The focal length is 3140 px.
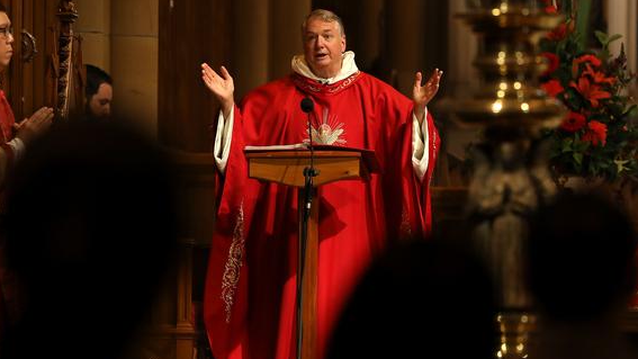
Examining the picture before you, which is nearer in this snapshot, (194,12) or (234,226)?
(234,226)

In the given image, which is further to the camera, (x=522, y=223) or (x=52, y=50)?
(x=52, y=50)

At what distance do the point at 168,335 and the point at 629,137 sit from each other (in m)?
2.61

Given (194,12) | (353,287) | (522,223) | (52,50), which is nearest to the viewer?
(353,287)

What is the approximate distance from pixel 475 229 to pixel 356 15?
24865 mm

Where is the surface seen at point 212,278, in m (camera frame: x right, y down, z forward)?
(-0.50, 0.46, 14.69)

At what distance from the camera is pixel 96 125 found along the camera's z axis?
3.63 meters

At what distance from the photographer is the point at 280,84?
15031mm

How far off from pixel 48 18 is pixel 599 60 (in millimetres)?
3355

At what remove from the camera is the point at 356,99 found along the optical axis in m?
14.8

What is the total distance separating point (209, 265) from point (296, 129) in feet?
2.47

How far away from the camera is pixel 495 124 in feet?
16.1

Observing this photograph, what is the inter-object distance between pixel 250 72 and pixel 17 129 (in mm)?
11596

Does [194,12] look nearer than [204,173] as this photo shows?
No

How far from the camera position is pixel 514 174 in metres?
4.87

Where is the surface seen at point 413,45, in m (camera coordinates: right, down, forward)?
(0.88, -1.24, 29.05)

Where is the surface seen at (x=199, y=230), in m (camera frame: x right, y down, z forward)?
(-0.66, 0.28, 17.43)

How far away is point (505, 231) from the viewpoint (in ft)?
15.4

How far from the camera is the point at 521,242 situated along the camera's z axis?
4.53 meters

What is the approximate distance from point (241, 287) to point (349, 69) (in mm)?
1188

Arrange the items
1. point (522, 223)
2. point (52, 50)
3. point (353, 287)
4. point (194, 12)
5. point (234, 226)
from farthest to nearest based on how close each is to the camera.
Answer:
point (194, 12) > point (52, 50) > point (234, 226) > point (522, 223) > point (353, 287)

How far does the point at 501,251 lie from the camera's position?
4.63 metres

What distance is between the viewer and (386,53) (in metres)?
29.2
